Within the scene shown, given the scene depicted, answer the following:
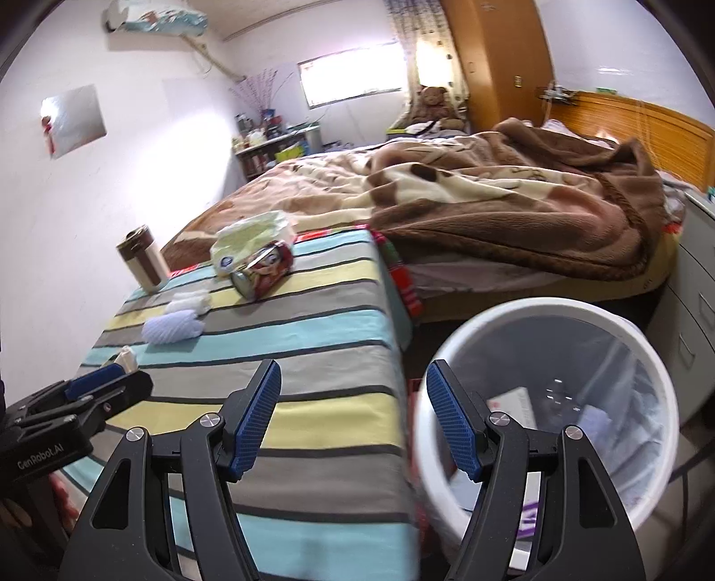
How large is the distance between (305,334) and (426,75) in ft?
8.56

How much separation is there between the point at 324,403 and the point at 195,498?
17.0 cm

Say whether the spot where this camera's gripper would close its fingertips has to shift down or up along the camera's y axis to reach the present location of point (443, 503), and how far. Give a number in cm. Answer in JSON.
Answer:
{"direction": "down", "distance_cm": 8.4}

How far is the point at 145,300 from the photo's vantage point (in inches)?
18.05

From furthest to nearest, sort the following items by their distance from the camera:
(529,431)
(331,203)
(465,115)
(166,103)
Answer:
(465,115) > (166,103) > (331,203) > (529,431)

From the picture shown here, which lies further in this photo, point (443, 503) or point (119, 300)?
point (119, 300)

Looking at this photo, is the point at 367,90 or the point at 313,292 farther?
the point at 367,90

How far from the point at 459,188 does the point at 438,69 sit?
7.000 ft

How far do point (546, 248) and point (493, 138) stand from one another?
0.67 metres

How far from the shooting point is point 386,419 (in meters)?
0.19

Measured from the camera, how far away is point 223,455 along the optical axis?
0.06 metres

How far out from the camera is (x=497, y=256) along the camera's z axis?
44.4 cm

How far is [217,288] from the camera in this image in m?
0.41

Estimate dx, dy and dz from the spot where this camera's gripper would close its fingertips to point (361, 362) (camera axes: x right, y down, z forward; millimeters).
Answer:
(8, 20, 103)

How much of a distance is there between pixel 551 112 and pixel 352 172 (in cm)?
142.9

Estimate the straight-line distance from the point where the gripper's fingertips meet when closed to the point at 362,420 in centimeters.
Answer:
8.1

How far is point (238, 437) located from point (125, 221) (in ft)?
5.36

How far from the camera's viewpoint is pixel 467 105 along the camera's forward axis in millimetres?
1876

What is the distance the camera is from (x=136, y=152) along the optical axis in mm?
1081

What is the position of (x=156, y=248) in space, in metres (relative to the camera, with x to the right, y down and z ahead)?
(-0.403, -0.099, 0.460)

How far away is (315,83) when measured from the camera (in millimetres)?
2025

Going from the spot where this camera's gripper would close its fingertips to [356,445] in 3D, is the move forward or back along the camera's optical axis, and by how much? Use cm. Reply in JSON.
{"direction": "forward", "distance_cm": 4.4}

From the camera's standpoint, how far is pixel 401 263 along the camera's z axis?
498 millimetres

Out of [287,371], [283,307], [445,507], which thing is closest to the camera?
[445,507]

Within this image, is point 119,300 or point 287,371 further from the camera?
point 119,300

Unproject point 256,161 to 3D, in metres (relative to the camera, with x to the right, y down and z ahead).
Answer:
(-0.870, -1.251, 2.218)

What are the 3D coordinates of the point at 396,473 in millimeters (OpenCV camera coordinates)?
(30, 115, 152)
